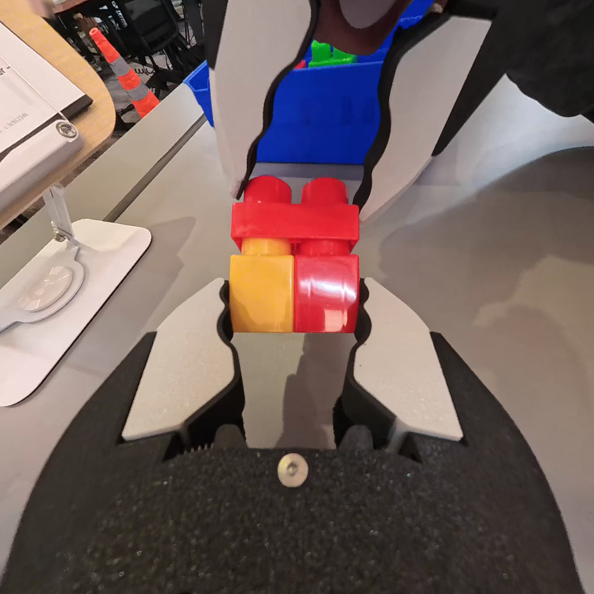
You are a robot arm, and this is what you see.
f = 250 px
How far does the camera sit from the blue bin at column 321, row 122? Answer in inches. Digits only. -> 11.1
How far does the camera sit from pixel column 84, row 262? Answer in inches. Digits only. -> 12.3
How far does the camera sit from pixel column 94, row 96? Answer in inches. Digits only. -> 8.8
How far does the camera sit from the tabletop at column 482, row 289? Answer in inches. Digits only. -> 8.0
